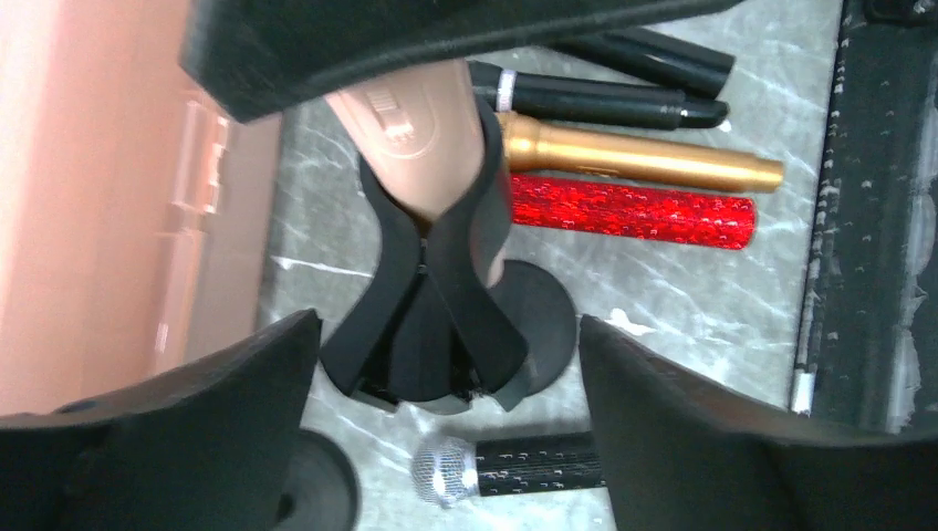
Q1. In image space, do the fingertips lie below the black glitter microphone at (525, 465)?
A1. No.

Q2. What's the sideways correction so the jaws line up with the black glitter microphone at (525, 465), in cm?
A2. Close to 4.7cm right.

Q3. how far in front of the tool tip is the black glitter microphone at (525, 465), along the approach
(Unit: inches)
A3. About 1.0in along the axis.

